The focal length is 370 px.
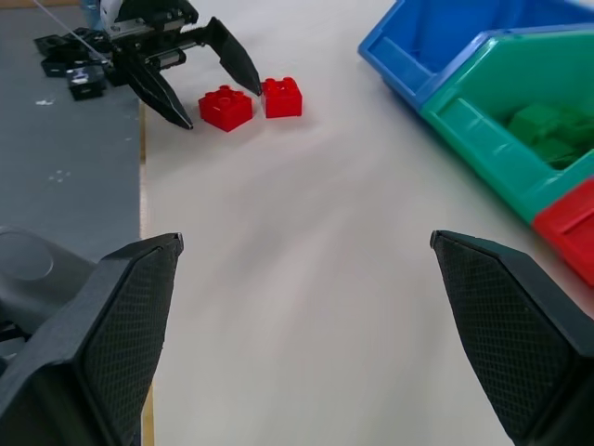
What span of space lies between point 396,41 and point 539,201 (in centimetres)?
22.1

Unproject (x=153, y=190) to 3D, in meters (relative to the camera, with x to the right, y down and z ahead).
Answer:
(-0.089, -0.018, 0.244)

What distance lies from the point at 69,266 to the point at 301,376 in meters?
0.323

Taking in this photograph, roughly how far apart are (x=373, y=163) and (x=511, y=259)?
0.662ft

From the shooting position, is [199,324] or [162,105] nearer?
[199,324]

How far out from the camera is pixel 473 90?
0.261 meters

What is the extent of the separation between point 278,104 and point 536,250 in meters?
0.213

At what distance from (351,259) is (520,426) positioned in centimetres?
14.1

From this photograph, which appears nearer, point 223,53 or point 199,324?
point 199,324

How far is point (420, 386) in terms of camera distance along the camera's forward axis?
0.511 ft

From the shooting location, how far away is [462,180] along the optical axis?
0.831 ft

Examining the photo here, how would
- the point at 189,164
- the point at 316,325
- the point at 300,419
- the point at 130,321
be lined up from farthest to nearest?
the point at 189,164 → the point at 316,325 → the point at 300,419 → the point at 130,321

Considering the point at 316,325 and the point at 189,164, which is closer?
the point at 316,325

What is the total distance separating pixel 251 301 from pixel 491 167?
16.5cm

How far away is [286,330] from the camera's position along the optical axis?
17.5cm

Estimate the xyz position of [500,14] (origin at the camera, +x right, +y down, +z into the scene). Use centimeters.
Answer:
(21.4, -20.3, 36.1)

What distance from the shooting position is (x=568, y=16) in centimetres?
31.6

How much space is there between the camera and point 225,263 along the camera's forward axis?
20.4 cm

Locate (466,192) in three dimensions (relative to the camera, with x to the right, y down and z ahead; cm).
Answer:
(12.1, -1.7, 24.5)

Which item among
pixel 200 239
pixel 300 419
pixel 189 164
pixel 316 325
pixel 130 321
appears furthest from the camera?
pixel 189 164

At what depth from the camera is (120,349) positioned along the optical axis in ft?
0.213

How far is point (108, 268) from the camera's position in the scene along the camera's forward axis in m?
0.072

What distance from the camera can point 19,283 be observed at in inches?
13.27
